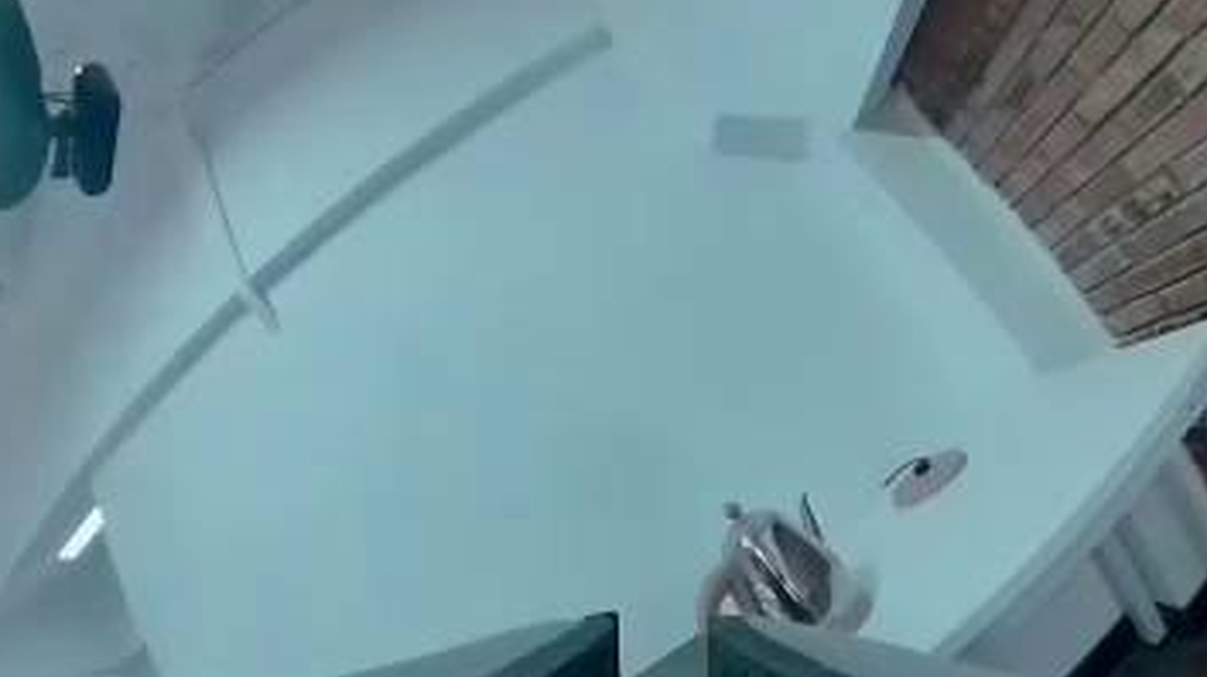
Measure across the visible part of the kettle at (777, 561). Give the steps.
True span ≈ 15.6 cm
Edges: (716, 569), (835, 555)
Span in pixels = √((835 − 716)² + (569 − 555)²) = 120 px
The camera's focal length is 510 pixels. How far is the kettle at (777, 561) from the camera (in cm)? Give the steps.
Depth = focal length × true span ÷ span in pixels = 510 × 15.6 ÷ 120 = 66.3 cm
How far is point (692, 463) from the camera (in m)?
1.079
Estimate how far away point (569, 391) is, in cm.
114.2
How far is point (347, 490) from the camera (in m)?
1.153
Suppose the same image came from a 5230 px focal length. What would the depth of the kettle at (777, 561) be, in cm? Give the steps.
Depth = focal length × true span ÷ span in pixels = 5230 × 15.6 ÷ 120 = 679.9 cm
